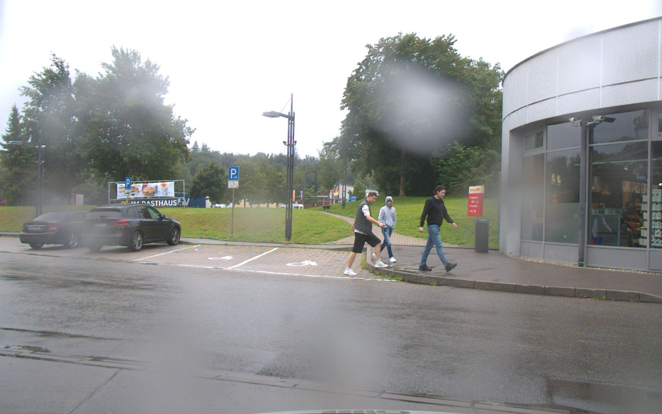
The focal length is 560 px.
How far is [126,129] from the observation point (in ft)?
173

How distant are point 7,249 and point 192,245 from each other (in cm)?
695

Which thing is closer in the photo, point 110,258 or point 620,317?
point 620,317

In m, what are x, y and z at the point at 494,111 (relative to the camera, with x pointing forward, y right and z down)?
(44.31, 12.60, -6.97)

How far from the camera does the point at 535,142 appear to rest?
1692 cm

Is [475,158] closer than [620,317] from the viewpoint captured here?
No

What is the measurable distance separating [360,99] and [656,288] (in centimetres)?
3565

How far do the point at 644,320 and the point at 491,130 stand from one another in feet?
113

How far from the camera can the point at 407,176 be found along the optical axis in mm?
46241

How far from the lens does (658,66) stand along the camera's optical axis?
12363mm

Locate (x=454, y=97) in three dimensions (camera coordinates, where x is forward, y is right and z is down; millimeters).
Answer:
(40646, 8597, -7358)

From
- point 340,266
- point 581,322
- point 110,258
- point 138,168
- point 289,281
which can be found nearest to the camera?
point 581,322

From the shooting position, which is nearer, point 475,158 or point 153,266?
point 153,266

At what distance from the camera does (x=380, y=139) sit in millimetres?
47857

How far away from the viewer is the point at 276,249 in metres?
20.2

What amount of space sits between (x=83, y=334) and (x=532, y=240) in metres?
13.0

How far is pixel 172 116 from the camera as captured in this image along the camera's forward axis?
55.6m

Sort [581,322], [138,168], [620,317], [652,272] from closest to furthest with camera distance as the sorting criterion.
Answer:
[581,322]
[620,317]
[652,272]
[138,168]

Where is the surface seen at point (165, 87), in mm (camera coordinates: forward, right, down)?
(53652, -16444, -10629)

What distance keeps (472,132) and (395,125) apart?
6.29 metres

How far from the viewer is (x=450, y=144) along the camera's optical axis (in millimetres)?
43777

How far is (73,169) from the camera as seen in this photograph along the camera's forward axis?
54.3m

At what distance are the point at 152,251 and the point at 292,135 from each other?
718 cm
